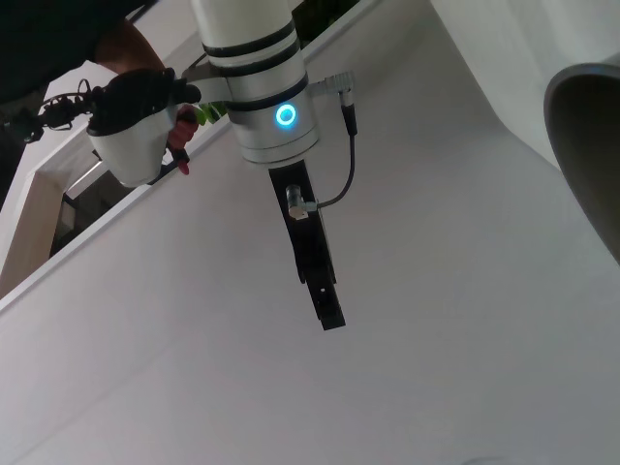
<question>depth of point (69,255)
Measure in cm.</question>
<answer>~123.6 centimeters</answer>
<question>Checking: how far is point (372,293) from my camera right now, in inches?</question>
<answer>~27.9 inches</answer>
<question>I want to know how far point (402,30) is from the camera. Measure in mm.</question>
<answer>~1012 millimeters</answer>
